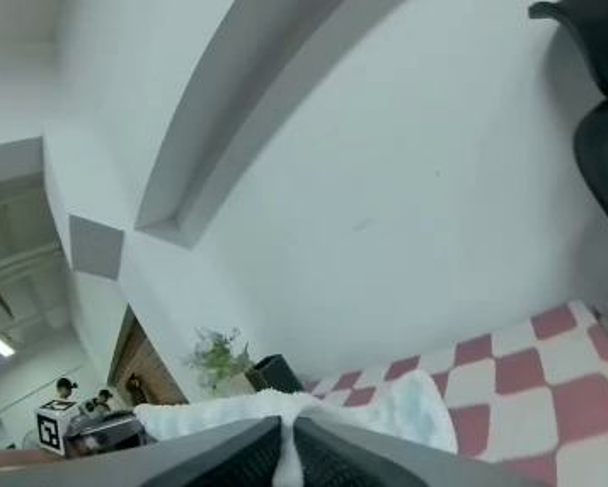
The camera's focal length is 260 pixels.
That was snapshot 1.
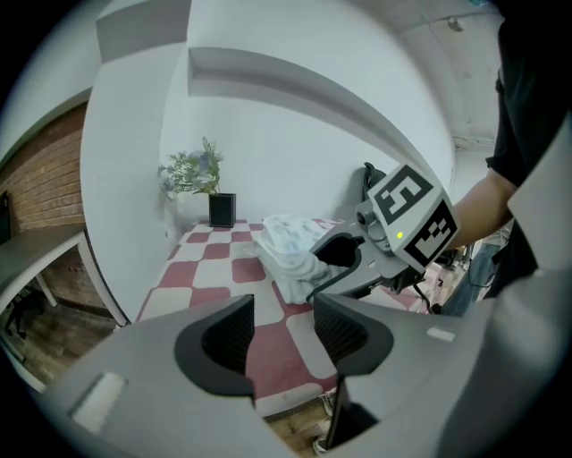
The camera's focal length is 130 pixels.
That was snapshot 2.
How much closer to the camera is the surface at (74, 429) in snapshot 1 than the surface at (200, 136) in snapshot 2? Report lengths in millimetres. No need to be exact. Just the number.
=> 235
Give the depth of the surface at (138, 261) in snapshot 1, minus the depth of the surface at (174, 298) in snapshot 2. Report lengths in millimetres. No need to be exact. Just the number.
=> 590
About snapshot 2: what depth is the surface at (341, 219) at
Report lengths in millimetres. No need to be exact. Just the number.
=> 918
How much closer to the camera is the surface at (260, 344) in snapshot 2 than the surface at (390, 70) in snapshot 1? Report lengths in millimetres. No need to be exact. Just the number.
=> 294
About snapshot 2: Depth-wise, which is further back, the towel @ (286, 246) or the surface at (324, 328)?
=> towel @ (286, 246)
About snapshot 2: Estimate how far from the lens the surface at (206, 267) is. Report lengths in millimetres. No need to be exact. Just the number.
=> 251
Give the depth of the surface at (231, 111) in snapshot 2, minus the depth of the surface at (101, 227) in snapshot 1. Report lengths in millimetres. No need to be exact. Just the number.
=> -259
